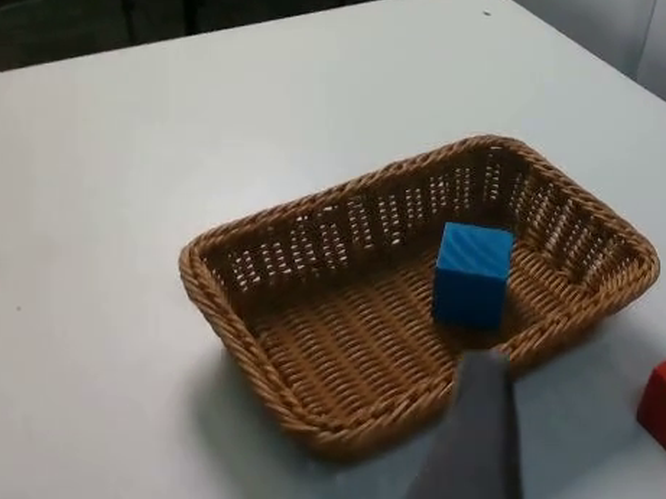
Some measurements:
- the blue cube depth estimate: 59.1 cm
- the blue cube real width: 4.7 cm
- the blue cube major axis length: 7.0 cm
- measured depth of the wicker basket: 63.9 cm
